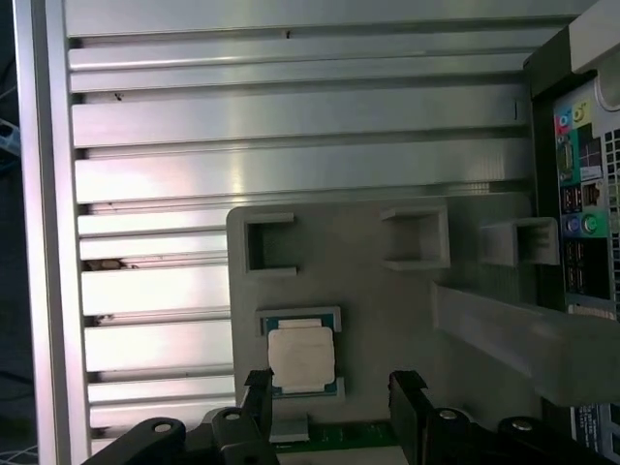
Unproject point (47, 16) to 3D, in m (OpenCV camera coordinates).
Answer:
(-0.186, -0.157, 0.270)

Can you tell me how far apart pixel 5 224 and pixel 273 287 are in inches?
45.39

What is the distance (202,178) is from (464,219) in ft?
0.616

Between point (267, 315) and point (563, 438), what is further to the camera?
point (267, 315)

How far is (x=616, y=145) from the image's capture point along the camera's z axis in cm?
21.3

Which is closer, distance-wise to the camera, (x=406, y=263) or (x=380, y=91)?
(x=406, y=263)

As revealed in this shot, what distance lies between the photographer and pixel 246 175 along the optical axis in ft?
0.897

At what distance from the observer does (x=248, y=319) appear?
0.265 m

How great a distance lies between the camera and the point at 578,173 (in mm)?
241

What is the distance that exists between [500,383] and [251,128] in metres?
0.254

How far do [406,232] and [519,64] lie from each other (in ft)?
0.493

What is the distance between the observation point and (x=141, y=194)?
0.271 meters

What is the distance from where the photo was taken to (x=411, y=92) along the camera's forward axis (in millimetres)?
277

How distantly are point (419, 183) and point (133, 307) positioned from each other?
0.223 m

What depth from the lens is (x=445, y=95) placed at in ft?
0.910

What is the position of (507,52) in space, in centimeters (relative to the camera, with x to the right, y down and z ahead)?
(14.6, -13.6, 28.0)

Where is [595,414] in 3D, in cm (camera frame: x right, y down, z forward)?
(19.6, 12.1, 26.0)

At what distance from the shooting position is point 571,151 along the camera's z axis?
24.6cm

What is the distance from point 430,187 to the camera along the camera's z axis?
0.278 m

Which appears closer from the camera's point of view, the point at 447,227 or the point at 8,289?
the point at 447,227

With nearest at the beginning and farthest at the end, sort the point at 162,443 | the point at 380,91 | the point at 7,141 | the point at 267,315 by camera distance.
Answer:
the point at 162,443 < the point at 267,315 < the point at 380,91 < the point at 7,141

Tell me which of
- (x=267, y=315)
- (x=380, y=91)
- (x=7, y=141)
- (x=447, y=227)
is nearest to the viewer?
(x=447, y=227)

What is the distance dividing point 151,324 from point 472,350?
228 millimetres
